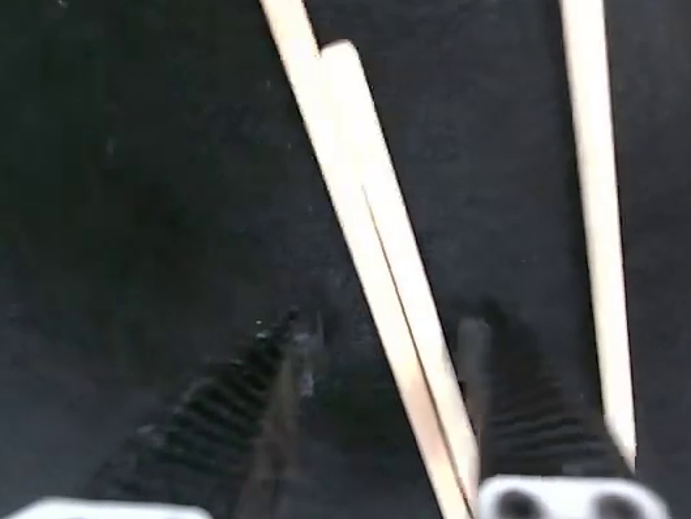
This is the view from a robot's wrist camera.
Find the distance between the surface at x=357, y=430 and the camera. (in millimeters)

around 146 millimeters

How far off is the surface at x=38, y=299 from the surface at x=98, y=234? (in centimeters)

around 2.3 centimeters

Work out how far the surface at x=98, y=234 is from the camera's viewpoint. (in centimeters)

around 12.3 centimeters

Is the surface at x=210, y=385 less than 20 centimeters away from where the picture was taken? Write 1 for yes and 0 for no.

1

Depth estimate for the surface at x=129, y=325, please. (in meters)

around 0.134 meters

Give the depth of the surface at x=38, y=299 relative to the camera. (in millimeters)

around 132 millimeters

